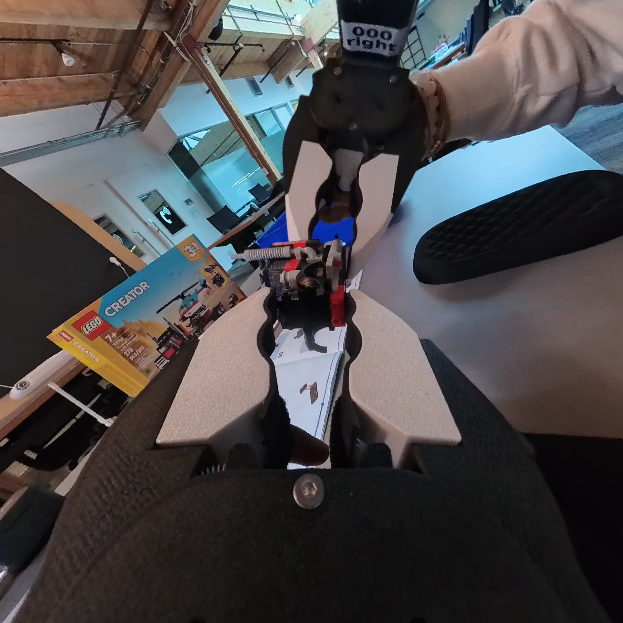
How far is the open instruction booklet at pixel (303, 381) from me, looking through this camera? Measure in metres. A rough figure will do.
0.29 m
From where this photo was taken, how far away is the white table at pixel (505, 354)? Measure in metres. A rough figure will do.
0.18 m
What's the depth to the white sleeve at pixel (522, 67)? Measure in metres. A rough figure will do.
0.24 m
